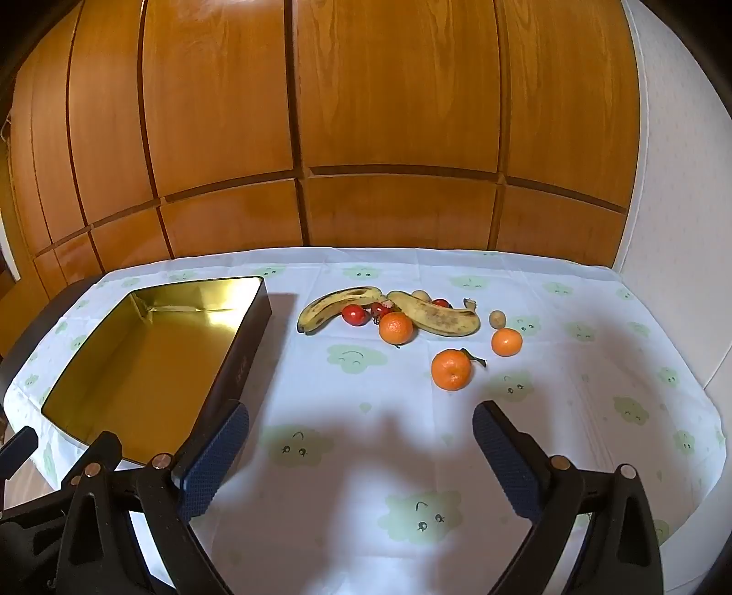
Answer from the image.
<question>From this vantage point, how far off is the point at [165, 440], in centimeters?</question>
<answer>22.1</answer>
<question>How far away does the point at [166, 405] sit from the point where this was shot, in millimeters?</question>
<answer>255</answer>
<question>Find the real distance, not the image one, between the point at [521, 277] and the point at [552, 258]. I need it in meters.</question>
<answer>0.150</answer>
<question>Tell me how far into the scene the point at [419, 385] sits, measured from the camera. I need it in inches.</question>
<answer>11.2</answer>
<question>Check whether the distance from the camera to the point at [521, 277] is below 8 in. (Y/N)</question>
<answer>N</answer>
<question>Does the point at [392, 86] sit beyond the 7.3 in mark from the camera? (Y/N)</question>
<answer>Y</answer>
